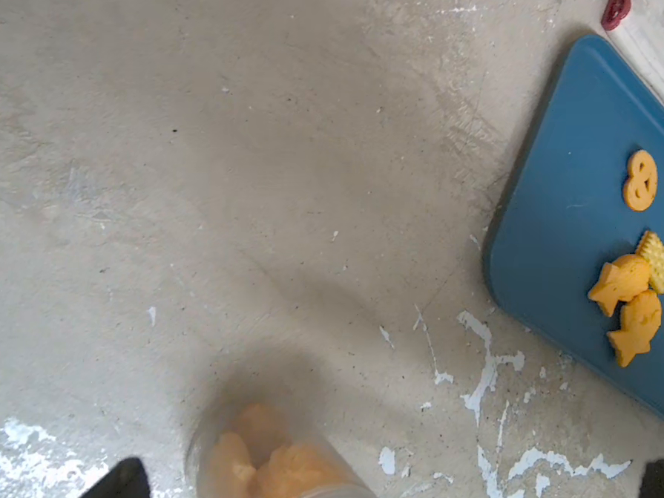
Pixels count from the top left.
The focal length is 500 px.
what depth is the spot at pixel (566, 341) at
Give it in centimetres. 37.0 cm.
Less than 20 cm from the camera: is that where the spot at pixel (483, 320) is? No.
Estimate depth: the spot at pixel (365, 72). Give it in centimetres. 29.7 cm.
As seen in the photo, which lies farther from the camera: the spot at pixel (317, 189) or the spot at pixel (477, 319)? The spot at pixel (477, 319).
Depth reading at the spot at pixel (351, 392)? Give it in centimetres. 30.5 cm.
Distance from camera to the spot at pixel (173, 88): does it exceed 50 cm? No.
